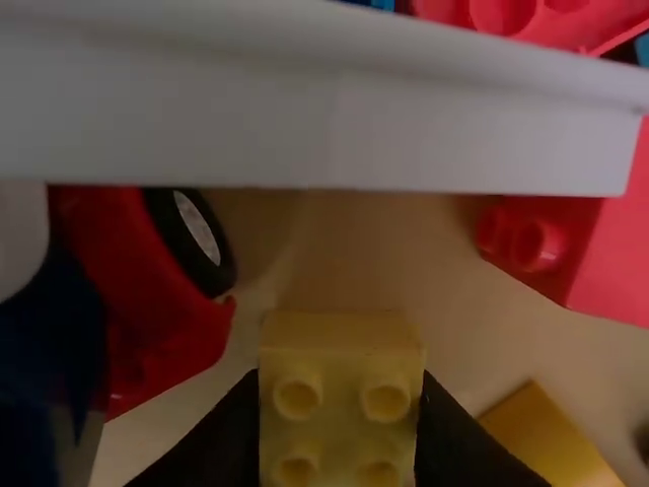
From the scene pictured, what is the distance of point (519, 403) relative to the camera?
0.322 ft

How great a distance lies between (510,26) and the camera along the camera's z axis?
7.3cm

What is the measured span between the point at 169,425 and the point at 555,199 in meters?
0.101

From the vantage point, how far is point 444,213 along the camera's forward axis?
0.089m

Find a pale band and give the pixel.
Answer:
(335, 122)

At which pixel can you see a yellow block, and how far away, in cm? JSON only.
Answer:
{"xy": [342, 390], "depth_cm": 7.9}

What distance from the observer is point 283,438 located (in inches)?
3.15

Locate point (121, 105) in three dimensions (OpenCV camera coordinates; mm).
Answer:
(-21, -14, 39)

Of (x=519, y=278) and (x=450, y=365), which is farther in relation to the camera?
(x=450, y=365)

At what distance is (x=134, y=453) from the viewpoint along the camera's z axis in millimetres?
102

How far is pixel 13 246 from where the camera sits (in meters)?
0.046

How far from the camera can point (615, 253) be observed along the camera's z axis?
5.9 cm

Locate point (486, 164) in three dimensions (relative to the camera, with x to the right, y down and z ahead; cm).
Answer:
(1.8, -1.0, 4.7)

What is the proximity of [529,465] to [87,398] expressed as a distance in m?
0.087

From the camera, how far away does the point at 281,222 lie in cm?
8.9

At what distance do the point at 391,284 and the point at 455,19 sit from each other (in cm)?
5.5

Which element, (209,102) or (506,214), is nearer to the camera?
(209,102)

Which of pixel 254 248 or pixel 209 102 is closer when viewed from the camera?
pixel 209 102
